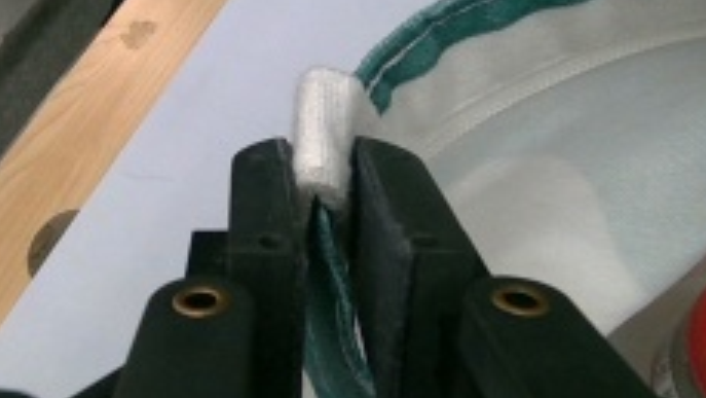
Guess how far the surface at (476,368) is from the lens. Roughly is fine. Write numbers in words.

seven centimetres

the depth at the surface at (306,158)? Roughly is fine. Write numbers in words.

ten centimetres

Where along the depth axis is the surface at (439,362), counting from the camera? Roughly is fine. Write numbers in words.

eight centimetres

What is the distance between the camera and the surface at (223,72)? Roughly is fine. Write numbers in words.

thirty-seven centimetres

